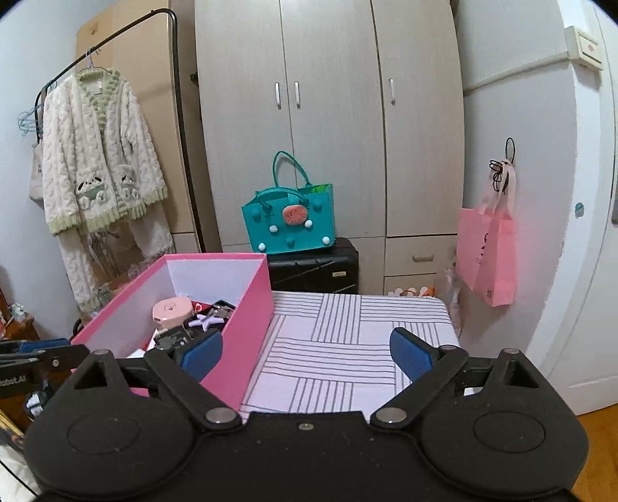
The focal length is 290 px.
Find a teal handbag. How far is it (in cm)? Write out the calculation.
Pixel: (290, 220)
Edges: (246, 204), (332, 199)
Apparent span = sqrt((332 - 246)^2 + (204 - 199)^2) = 86 px
Physical span ≈ 29.5 cm
Distance from the camera = focal length * physical span / apparent span = 290 * 29.5 / 86 = 99.5 cm
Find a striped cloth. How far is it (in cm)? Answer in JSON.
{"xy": [348, 348], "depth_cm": 40.8}
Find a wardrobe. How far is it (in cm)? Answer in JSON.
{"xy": [328, 116], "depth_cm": 95.9}
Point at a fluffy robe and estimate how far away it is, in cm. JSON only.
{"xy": [101, 154], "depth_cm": 82.0}
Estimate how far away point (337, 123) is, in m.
0.969
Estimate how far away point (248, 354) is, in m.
0.360
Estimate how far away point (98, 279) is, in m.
1.284
